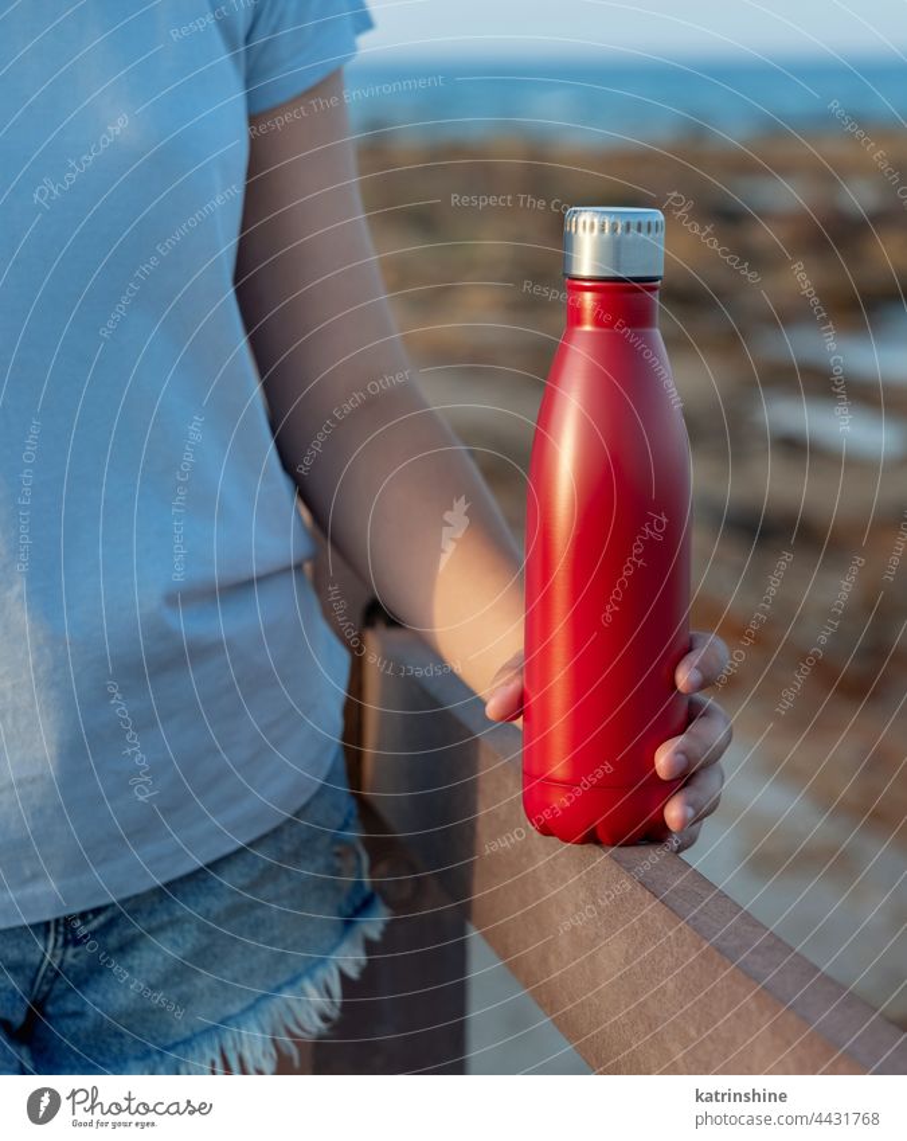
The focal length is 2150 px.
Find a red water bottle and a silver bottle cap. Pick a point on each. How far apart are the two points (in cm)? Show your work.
Red water bottle: at (603, 546), depth ≈ 91.2 cm
Silver bottle cap: at (614, 242), depth ≈ 89.1 cm
Offset across the image ≈ 12.6 cm
Depth offset = 91.2 - 89.1 = 2.1 cm
Total distance = √(offset across the image² + depth offset²) = √(12.6² + 2.1²) = 12.8 cm
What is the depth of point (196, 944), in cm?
112.7
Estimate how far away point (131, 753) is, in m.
1.091
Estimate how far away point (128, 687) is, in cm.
107.8
